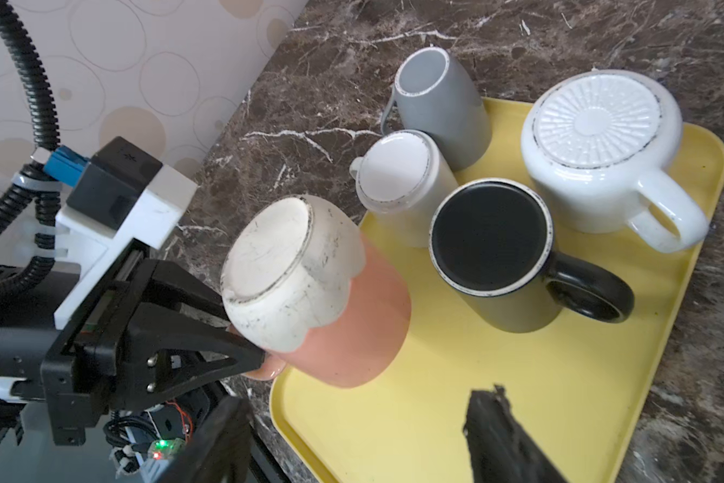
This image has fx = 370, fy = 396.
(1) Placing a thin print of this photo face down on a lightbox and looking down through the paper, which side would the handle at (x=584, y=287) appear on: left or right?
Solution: left
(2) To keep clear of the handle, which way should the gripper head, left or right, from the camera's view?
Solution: left
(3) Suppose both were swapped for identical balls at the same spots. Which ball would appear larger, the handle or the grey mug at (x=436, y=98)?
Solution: the handle
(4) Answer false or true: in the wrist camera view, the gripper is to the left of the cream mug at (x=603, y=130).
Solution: true
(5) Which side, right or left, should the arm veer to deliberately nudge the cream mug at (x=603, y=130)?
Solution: right
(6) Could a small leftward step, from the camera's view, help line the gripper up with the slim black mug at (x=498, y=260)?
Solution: no
